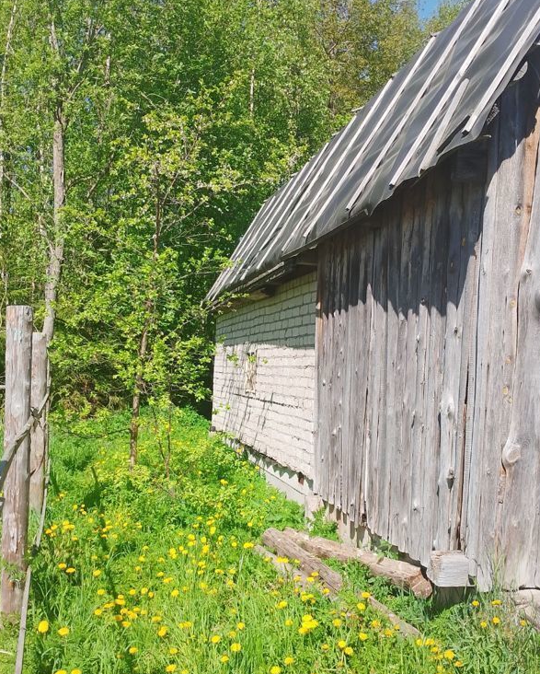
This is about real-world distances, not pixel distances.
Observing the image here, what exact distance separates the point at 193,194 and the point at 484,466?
6.68 m

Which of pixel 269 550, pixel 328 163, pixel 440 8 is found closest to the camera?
pixel 269 550

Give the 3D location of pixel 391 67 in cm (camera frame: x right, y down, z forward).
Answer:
(426, -946, 2305)

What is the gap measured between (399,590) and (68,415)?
17.1 ft

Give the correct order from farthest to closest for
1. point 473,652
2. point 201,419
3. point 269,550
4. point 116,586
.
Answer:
point 201,419
point 269,550
point 116,586
point 473,652

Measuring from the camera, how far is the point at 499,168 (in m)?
4.11

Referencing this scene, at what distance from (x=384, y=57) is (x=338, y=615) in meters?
22.4

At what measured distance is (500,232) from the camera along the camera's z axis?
4.09 meters

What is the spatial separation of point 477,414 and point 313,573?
74.0 inches

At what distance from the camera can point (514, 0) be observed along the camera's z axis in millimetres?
4571

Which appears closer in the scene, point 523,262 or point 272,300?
point 523,262

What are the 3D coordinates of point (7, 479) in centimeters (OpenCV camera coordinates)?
(-202, 109, 490)

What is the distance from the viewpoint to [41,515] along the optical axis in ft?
20.1

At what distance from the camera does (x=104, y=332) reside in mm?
9520

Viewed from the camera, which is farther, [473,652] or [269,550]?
[269,550]

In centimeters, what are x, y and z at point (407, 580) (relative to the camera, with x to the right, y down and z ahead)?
(99, 175, 464)

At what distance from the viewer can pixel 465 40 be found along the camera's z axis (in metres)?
5.25

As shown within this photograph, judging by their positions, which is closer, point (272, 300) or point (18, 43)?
point (272, 300)

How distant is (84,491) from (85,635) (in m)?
3.75

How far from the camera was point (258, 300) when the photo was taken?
36.1 feet

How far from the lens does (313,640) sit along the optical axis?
157 inches

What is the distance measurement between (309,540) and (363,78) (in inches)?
840

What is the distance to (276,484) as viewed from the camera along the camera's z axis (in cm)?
934
